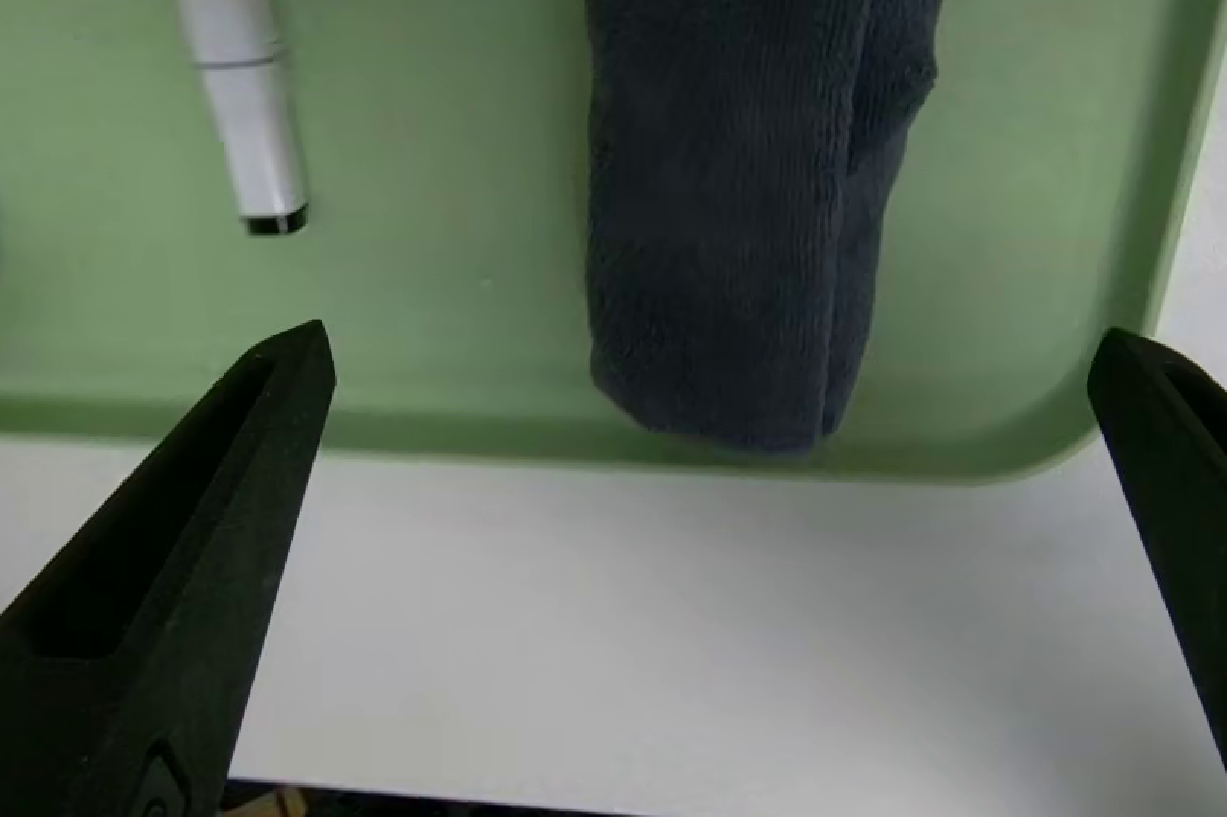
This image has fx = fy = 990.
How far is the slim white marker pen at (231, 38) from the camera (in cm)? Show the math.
Physical size ≈ 1.6 cm
Opposite edges: (191, 46), (275, 30)
Size in pixels = √((275 − 191)² + (46 − 30)²) = 86 px
Depth = focal length × physical size / size in pixels = 990 × 1.6 / 86 = 18.4 cm
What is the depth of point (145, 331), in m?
0.25
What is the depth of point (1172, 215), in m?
0.20
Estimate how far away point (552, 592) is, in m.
0.27
